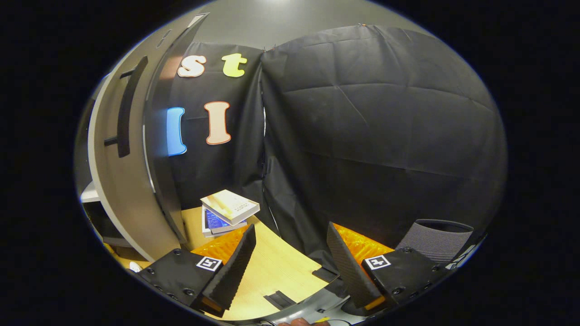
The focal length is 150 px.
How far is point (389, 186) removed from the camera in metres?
0.48

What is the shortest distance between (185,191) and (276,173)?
0.61m

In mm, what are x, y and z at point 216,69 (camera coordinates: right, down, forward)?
(-483, -723, 637)

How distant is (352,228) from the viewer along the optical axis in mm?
645

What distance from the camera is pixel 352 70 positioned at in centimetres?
45.1

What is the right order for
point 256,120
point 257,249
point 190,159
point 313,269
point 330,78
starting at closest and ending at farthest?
point 313,269, point 257,249, point 330,78, point 190,159, point 256,120

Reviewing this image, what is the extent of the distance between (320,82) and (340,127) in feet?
0.92

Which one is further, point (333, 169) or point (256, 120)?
point (256, 120)

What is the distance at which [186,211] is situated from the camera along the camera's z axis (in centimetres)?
62.4

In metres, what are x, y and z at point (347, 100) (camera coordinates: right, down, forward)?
(0.240, -0.313, 0.514)

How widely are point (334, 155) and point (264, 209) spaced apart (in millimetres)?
706

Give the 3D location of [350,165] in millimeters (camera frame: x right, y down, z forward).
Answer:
(261, -5, 579)

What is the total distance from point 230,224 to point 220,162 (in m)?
0.47

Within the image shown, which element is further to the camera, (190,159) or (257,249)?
(190,159)

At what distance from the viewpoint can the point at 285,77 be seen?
697mm

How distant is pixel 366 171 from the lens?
537 mm

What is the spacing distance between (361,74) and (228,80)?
79.7 cm

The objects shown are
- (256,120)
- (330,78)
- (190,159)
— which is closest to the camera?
(330,78)

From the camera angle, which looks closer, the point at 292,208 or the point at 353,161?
the point at 353,161

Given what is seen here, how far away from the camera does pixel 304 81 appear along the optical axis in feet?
2.03

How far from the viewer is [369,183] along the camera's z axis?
21.15 inches

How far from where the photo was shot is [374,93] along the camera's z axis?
1.409 feet

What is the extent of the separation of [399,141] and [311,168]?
0.46 metres
